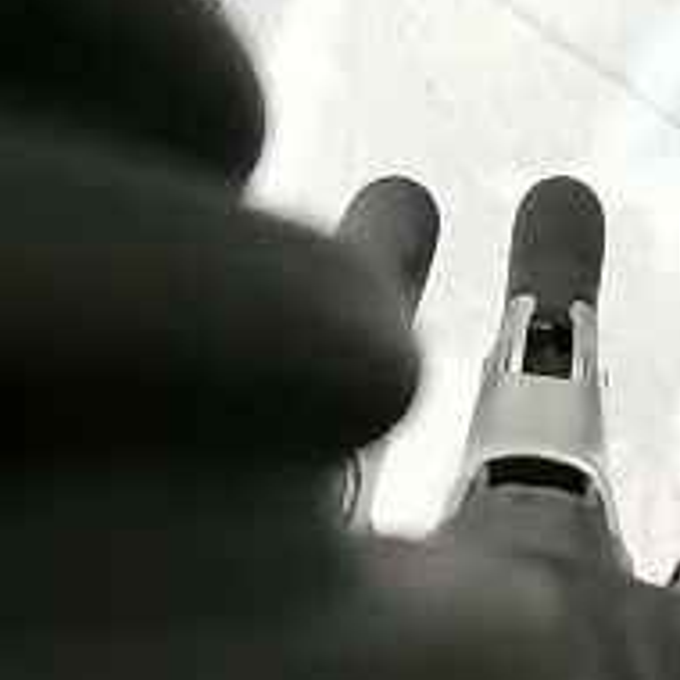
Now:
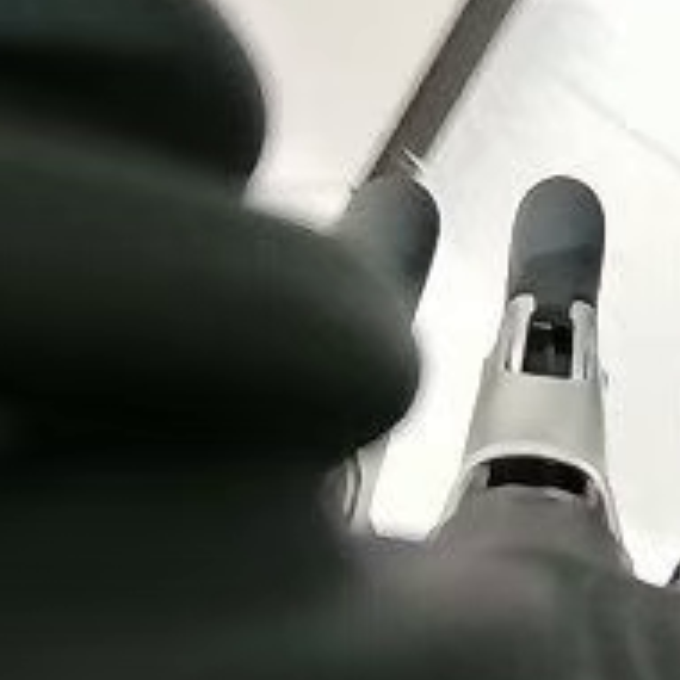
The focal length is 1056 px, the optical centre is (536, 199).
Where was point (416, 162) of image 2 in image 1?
out of view
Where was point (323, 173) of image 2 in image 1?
out of view
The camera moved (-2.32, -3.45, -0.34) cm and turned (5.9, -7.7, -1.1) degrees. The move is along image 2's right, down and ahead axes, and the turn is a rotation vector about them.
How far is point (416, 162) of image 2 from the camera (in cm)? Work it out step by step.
Same point in image 1: out of view, so can't triangulate
Depth ≈ 66.2 cm
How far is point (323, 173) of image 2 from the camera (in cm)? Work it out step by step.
Same point in image 1: out of view, so can't triangulate
Depth ≈ 58.8 cm
